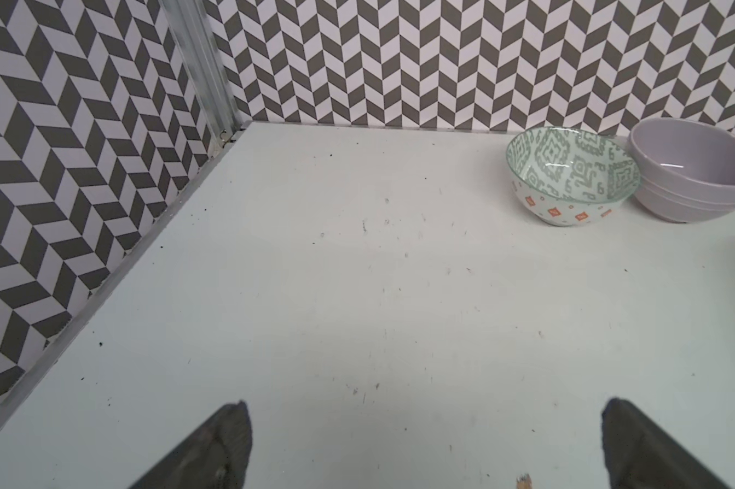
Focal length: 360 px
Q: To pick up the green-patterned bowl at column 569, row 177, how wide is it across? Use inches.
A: 4.8 in
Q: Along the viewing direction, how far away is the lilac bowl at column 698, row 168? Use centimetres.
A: 39.8 cm
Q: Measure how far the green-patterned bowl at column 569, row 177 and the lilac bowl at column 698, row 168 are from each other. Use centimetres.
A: 13.9 cm
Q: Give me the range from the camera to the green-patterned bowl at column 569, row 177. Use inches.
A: 15.6 in
